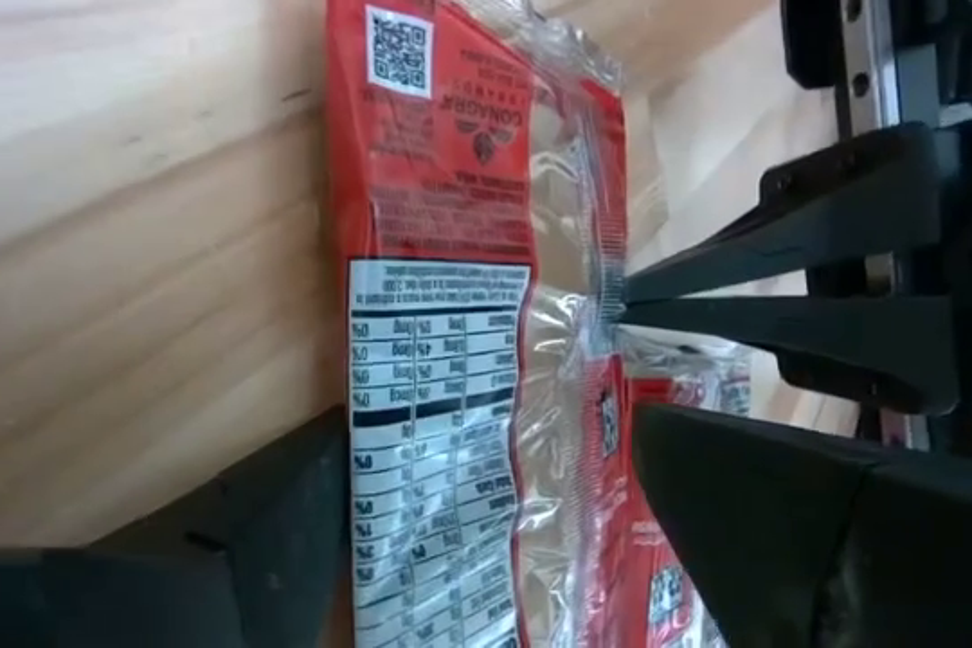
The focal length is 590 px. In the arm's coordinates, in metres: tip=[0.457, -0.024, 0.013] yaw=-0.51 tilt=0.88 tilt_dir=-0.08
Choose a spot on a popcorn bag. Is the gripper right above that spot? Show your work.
Popcorn bag: pixel (476, 99)
Spot straight below the gripper: (489, 431)
Gap right in the image ≈ -0.006 m
Gap up in the image ≈ 0.060 m
Image right, in the arm's axes = (cos(yaw), sin(yaw)) = (cos(-0.51), sin(-0.51)) = (0.873, -0.488)
Image up, in the arm's axes = (-sin(yaw), cos(yaw)) = (0.488, 0.873)
Move = gap right × image right + gap up × image up = -0.006 × (0.873, -0.488) + 0.060 × (0.488, 0.873) = (0.024, 0.055) m
Goal = tip + move = (0.457, -0.024) + (0.024, 0.055) = (0.481, 0.031) m
Distance to move = √(0.024² + 0.055²) = 0.060 m
Lined up (within 0.02 m)? 0.060 ≥ 0.02, so no
